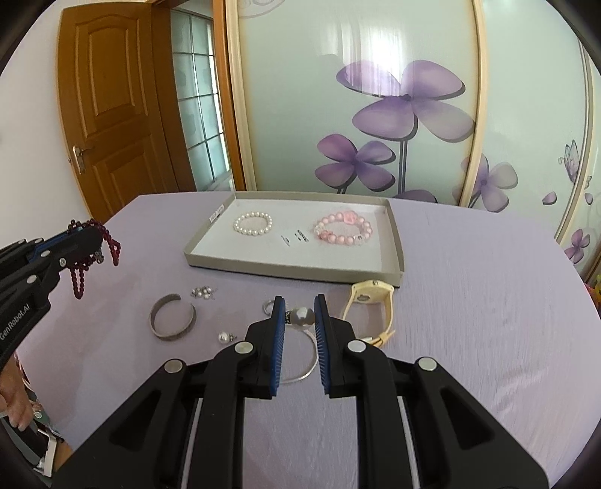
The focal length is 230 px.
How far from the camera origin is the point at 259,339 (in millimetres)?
83

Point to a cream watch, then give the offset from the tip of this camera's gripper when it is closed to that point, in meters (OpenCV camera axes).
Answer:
[372,308], offset (0.080, 0.036, 0.118)

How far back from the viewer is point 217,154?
2.463m

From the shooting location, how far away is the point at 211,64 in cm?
191.6

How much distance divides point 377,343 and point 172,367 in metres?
0.182

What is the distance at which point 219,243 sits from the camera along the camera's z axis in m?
0.357

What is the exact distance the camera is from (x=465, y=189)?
2.223 feet

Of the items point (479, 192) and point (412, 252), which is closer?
point (412, 252)

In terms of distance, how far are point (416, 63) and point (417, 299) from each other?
69.5 cm

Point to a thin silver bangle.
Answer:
(301, 372)

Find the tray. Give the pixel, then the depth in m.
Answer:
(210, 233), 0.366 m

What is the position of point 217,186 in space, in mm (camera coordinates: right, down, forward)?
(-945, -671, 2489)

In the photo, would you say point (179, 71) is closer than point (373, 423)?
No

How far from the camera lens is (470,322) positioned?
0.210 metres

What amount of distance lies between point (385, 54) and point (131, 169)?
153.4cm

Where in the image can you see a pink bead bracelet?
(344, 227)

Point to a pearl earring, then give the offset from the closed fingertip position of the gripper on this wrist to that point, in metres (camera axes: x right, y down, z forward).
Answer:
(301,316), offset (-0.001, 0.002, -0.010)

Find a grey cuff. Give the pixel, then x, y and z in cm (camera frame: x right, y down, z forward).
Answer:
(172,318), at (-15.7, 9.1, 24.5)

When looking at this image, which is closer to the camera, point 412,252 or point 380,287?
point 380,287

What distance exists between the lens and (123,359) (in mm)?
191

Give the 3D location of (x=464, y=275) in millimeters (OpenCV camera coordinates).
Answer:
(234, 44, 269)

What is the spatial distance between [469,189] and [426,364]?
878 mm

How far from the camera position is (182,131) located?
161.0cm
